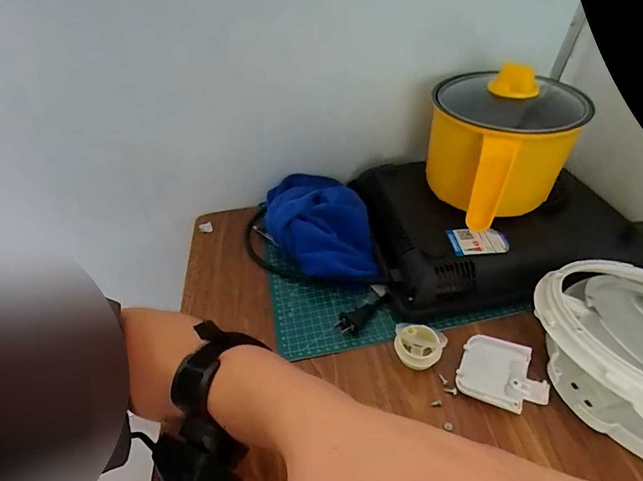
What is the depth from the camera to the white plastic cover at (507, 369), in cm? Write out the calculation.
Edge pixels: (456, 370), (549, 397)
Physical span across the view: about 9.6 cm
Apparent span = sqrt((549 - 456)^2 + (397 - 370)^2) = 97 px
Focal length: about 390 px
Distance = focal length * physical span / apparent span = 390 * 9.6 / 97 = 38.6 cm
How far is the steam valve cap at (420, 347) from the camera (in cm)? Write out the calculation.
Edge pixels: (393, 341), (447, 341)
Physical span across the view: about 5.6 cm
Apparent span = 447 - 393 = 54 px
Distance = focal length * physical span / apparent span = 390 * 5.6 / 54 = 40.4 cm
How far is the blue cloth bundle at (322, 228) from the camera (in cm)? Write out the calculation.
Edge pixels: (265, 228), (369, 228)
Physical span across the view: about 14.4 cm
Apparent span = 369 - 265 = 104 px
Distance = focal length * physical span / apparent span = 390 * 14.4 / 104 = 54.0 cm
